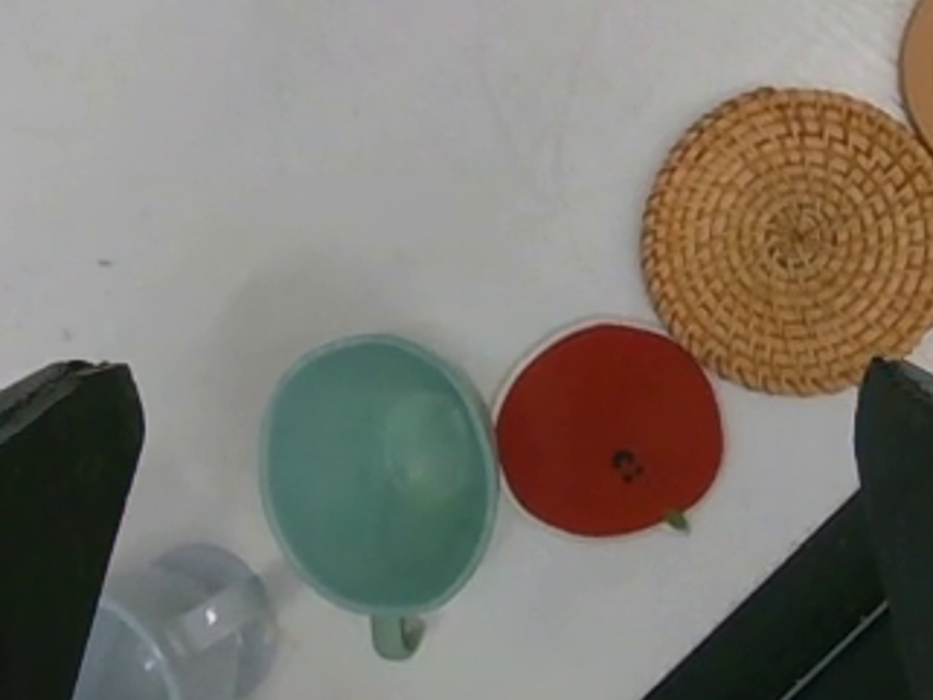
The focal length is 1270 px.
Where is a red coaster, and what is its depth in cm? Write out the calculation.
Position in the image: (606, 408)
Edges: (498, 429), (722, 429)
Size in the image = 722 - 498 = 224 px
True size ≈ 8.3 cm
Depth = focal length × true size / size in the image = 1270 × 8.3 / 224 = 47.1 cm
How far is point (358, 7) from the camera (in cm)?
49.1
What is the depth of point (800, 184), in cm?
44.1
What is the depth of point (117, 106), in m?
0.522
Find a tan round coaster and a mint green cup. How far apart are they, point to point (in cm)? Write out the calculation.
Tan round coaster: at (803, 204), depth ≈ 44.1 cm
Mint green cup: at (376, 431), depth ≈ 47.9 cm
Offset in the image plane ≈ 17.5 cm
Depth offset = 47.9 - 44.1 = 3.8 cm
Total distance = √(offset in the image plane² + depth offset²) = √(17.5² + 3.8²) = 17.9 cm
